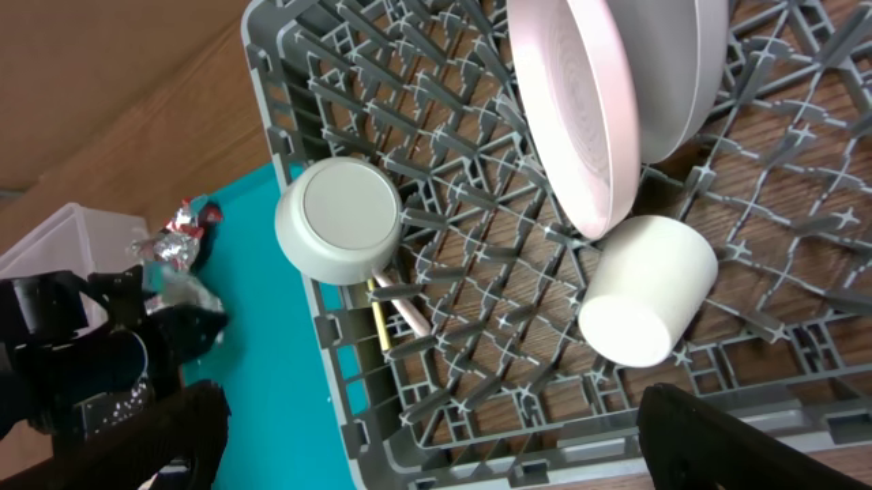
Teleop check — nudging the hand 0.11 m forward, would it still be short of the pale pink plate at column 567, row 46? (yes/no) -> yes
sideways offset the pale pink plate at column 567, row 46 vs gripper
Tell me briefly. -> Looks like 0.091 m to the right.
Would lining up on the small white cup at column 656, row 274 mean heading right? (yes/no) -> yes
